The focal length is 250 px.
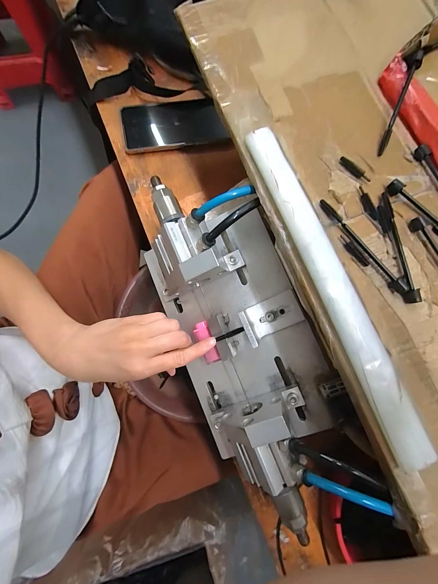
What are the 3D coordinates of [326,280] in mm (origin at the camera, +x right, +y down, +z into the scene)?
(85, -9, 195)

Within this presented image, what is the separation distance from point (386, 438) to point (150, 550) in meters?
0.61

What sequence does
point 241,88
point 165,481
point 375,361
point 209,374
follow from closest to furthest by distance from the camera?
point 375,361
point 241,88
point 209,374
point 165,481

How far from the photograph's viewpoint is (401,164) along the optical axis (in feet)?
0.76

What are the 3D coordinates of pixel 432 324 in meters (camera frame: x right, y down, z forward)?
(0.177, 0.027, 0.203)

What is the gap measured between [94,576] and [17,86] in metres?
1.81

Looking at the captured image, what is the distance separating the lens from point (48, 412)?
0.27 metres

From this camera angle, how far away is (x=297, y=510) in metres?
0.24

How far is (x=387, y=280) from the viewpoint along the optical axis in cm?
20.9

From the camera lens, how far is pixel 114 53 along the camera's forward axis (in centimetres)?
40.0

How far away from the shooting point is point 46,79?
1.15 meters

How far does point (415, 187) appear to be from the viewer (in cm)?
22.7

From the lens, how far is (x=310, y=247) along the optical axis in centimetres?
19.9

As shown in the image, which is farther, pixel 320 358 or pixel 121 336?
pixel 320 358

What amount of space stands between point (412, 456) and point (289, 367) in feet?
0.41

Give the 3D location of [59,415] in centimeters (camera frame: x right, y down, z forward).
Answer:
(-19.6, 15.2, 30.2)

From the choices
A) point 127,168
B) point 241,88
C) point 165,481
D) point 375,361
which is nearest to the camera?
point 375,361

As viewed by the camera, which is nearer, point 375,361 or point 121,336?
point 375,361

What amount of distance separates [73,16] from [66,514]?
725mm

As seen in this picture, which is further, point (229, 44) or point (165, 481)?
point (165, 481)

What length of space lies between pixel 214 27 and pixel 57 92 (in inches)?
55.76

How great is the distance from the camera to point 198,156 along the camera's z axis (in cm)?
38.1

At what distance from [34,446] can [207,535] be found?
0.46 metres
